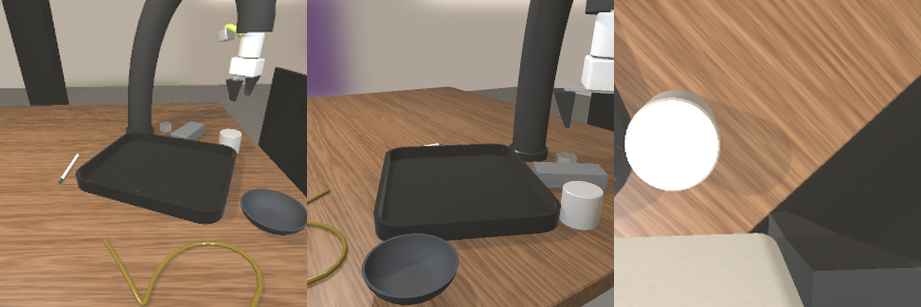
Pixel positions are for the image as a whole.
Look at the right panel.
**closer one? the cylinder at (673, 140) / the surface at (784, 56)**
The cylinder at (673, 140).

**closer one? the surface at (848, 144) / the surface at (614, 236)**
The surface at (614, 236).

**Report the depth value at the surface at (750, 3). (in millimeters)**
251 mm.

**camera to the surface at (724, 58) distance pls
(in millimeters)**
257 mm.

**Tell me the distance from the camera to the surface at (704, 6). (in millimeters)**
246 mm.

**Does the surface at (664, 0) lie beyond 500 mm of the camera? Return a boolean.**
False

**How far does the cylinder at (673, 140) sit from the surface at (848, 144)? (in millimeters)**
651 mm.

